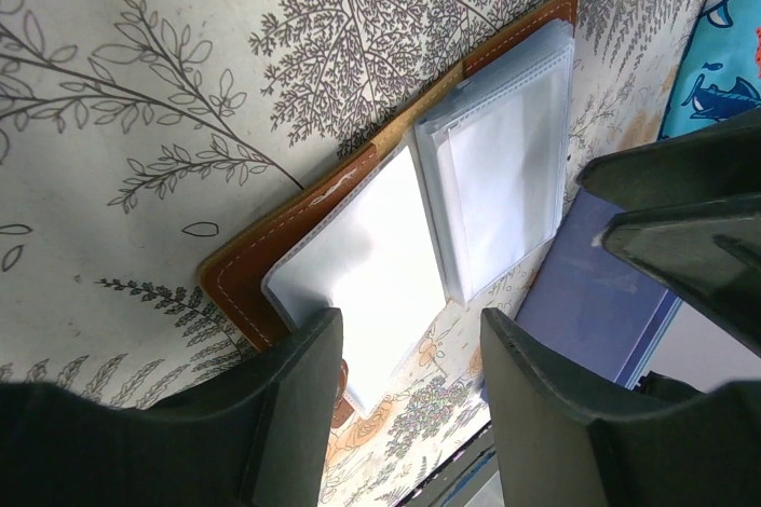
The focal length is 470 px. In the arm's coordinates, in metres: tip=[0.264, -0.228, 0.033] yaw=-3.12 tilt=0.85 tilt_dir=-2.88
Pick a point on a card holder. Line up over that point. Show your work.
Card holder: at (236, 264)
Spot straight below the gripper: (374, 286)
Offset right in the image ~ -0.041 m
Offset up in the image ~ 0.034 m
Image right, in the arm's axes = (cos(yaw), sin(yaw)) = (cos(-3.12), sin(-3.12)) = (-1.000, -0.022)
Image up, in the arm's axes = (-sin(yaw), cos(yaw)) = (0.022, -1.000)
Move = offset right * image right + offset up * image up = -0.041 * (-1.000, -0.022) + 0.034 * (0.022, -1.000) = (0.042, -0.033) m
New position = tip + move = (0.264, -0.228) + (0.042, -0.033) = (0.306, -0.261) m
Distance to move = sqrt(0.042**2 + (-0.033)**2) = 0.053 m
Lined up already (within 0.02 m)? 0.053 >= 0.02, so no
